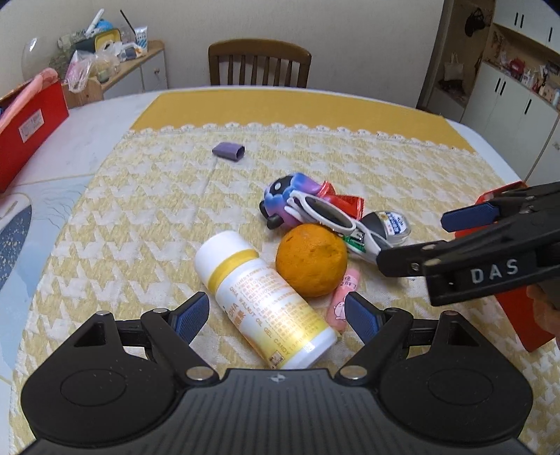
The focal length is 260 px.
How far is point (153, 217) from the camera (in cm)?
24.5
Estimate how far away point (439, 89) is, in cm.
222.0
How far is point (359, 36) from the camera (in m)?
0.895
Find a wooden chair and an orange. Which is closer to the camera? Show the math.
Wooden chair: pixel (259, 49), depth ~ 88.0 cm
Orange: pixel (311, 259), depth ~ 17.0 cm
Depths: 17.0 < 88.0
Closer to the camera: orange
